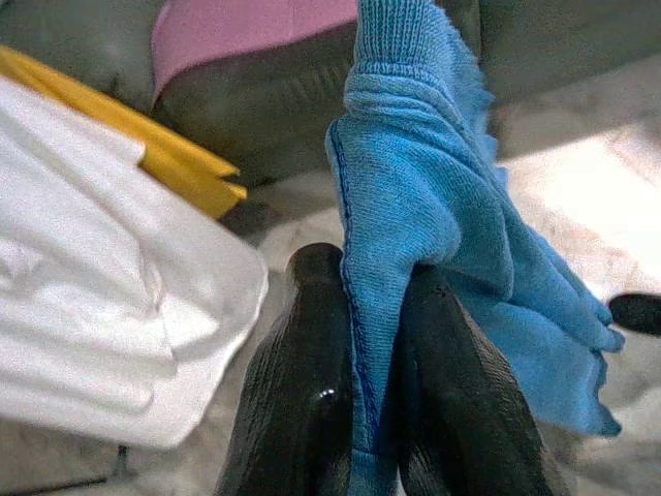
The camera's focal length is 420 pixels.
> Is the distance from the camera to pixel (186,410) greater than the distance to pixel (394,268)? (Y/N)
Y
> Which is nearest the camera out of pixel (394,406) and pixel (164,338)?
pixel (394,406)
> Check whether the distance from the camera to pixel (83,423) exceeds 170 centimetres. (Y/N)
N
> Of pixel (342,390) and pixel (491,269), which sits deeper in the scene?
pixel (491,269)
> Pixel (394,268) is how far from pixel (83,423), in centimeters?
79.1
